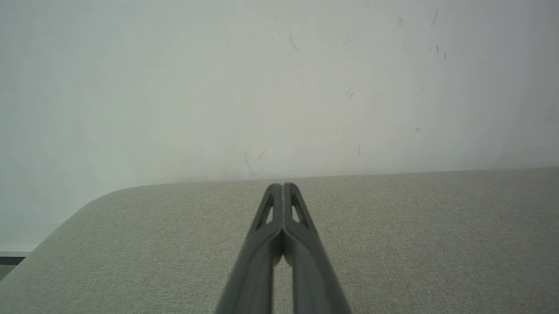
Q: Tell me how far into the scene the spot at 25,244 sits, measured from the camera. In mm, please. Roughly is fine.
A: 759 millimetres.
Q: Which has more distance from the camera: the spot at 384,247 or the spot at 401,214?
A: The spot at 401,214.
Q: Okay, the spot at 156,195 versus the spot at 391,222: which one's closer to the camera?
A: The spot at 391,222.
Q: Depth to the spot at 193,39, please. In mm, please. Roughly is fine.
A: 465 millimetres.
